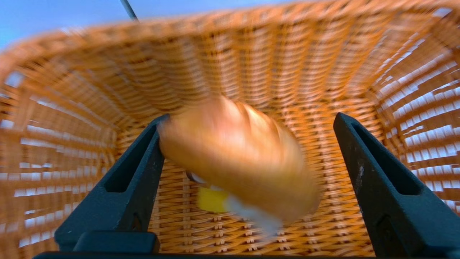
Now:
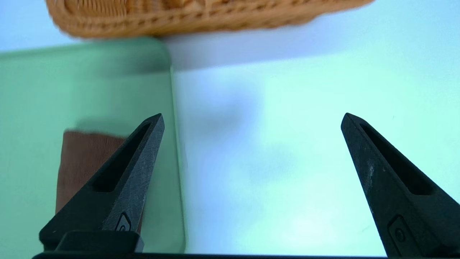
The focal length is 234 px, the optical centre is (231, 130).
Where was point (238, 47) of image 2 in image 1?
out of view
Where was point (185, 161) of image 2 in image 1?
out of view
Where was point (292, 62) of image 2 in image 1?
out of view
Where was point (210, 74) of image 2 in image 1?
out of view
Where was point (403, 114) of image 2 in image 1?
out of view
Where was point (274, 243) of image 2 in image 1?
out of view
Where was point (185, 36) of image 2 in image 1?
out of view
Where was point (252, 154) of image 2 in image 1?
out of view
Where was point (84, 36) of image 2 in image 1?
out of view
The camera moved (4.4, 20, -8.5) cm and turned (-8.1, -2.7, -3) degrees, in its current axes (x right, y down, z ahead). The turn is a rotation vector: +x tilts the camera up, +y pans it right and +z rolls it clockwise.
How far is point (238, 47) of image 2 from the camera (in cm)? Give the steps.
Match in image 1: out of view, so can't triangulate
Depth: about 28.2 cm
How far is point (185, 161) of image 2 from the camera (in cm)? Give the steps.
Match in image 1: out of view, so can't triangulate
Depth: about 27.1 cm
